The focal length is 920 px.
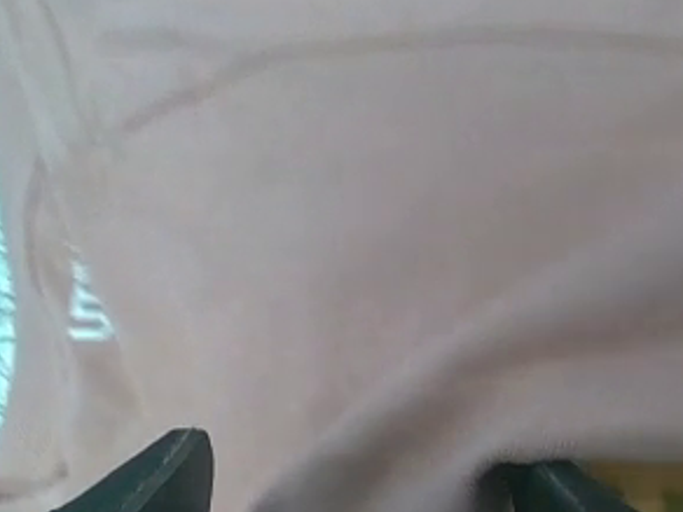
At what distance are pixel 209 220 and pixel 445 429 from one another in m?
0.076

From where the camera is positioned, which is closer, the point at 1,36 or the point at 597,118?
the point at 597,118

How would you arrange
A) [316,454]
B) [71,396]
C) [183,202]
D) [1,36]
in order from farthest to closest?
[1,36] > [71,396] > [183,202] > [316,454]

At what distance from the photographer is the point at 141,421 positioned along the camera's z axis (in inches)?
8.90

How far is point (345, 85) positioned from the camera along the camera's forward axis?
19.2cm

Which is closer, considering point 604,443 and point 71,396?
point 604,443

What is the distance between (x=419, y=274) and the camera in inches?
7.01

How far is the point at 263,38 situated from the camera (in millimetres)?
205

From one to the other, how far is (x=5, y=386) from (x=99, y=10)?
0.111 m

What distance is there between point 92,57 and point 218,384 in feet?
0.307

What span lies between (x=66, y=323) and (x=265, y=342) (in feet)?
0.240

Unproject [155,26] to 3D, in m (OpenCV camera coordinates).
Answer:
(-0.044, -0.054, 0.227)

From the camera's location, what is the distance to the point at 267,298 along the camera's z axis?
20.1cm

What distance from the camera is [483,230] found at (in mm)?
171

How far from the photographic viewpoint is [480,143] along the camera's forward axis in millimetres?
172

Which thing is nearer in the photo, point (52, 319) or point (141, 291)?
point (141, 291)

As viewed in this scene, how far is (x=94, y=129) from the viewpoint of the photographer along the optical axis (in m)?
0.238

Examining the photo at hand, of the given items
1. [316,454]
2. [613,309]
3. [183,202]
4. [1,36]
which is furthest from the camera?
[1,36]

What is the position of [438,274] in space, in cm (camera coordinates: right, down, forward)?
(1.9, 0.4, 17.6)

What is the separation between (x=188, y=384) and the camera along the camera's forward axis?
0.703 ft

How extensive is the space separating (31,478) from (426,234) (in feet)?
0.482

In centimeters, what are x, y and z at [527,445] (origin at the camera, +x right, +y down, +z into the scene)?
(3.3, 3.3, 15.9)
